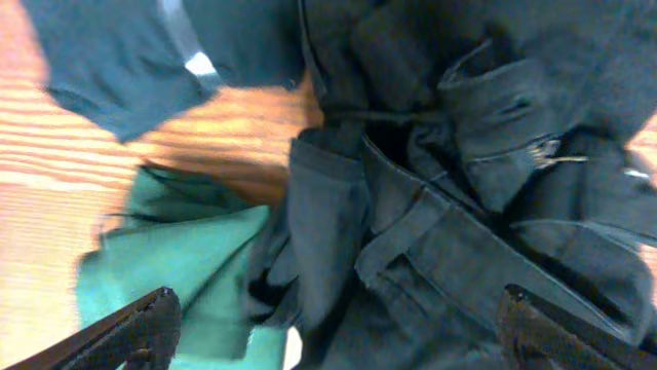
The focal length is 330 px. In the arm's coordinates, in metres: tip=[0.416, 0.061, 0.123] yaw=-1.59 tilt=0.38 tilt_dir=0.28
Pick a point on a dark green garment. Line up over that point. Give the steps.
Dark green garment: at (179, 246)
Where the gripper would land: (346, 238)
Gap right in the picture ≈ -0.090 m
Gap up in the picture ≈ -0.008 m
Picture right, in the arm's axes = (cos(yaw), sin(yaw)) = (cos(-1.59), sin(-1.59)) = (-0.019, -1.000)
Picture up, in the arm's axes = (-sin(yaw), cos(yaw)) = (1.000, -0.019)
Move = gap right × picture right + gap up × picture up = -0.090 × (-0.019, -1.000) + (-0.008) × (1.000, -0.019) = (-0.006, 0.090) m
Goal = tip + move = (0.416, 0.061) + (-0.006, 0.090) = (0.410, 0.151) m
Distance to move = √((-0.006)² + 0.090²) = 0.090 m
Lined up to begin with (within 0.02 m)? 0.090 ≥ 0.02, so no
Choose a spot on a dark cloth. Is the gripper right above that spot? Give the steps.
Dark cloth: at (121, 81)
Where the gripper would land: (346, 238)
Gap right in the picture ≈ -0.133 m
Gap up in the picture ≈ 0.083 m
Picture right, in the arm's axes = (cos(yaw), sin(yaw)) = (cos(-1.59), sin(-1.59)) = (-0.019, -1.000)
Picture up, in the arm's axes = (-sin(yaw), cos(yaw)) = (1.000, -0.019)
Move = gap right × picture right + gap up × picture up = -0.133 × (-0.019, -1.000) + 0.083 × (1.000, -0.019) = (0.086, 0.131) m
Goal = tip + move = (0.416, 0.061) + (0.086, 0.131) = (0.502, 0.192) m
Distance to move = √(0.086² + 0.131²) = 0.157 m
Lined up (within 0.02 m)? 0.157 ≥ 0.02, so no
